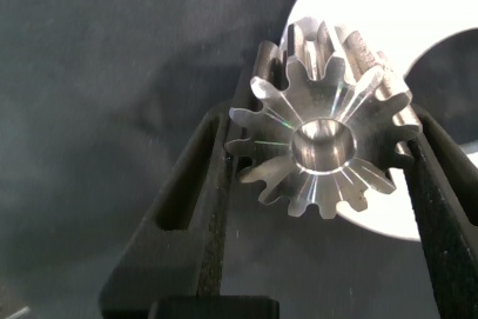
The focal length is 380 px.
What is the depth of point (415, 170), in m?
0.101
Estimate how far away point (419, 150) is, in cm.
9.7
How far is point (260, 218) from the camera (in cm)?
18.2
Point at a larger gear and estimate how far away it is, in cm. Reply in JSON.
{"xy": [329, 127], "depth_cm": 10.3}
